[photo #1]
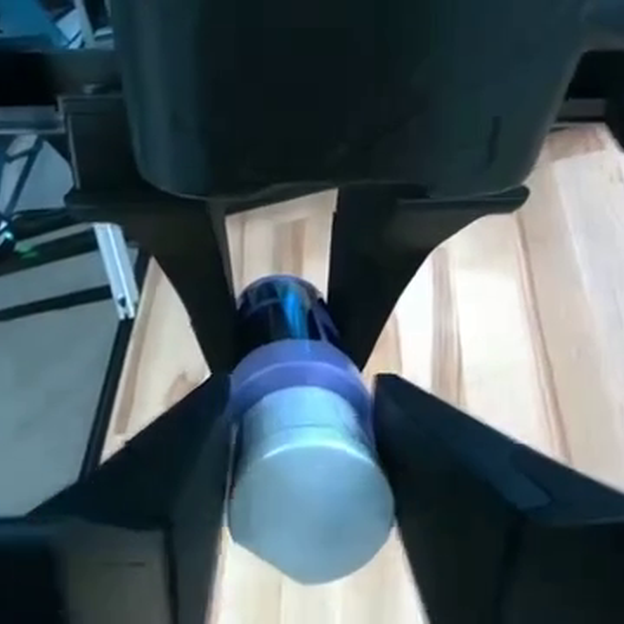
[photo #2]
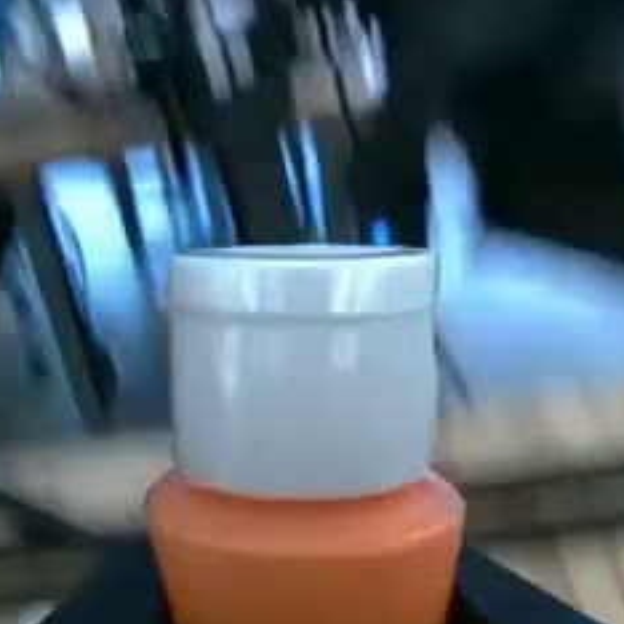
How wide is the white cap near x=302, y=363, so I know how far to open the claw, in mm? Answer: roughly 25 mm
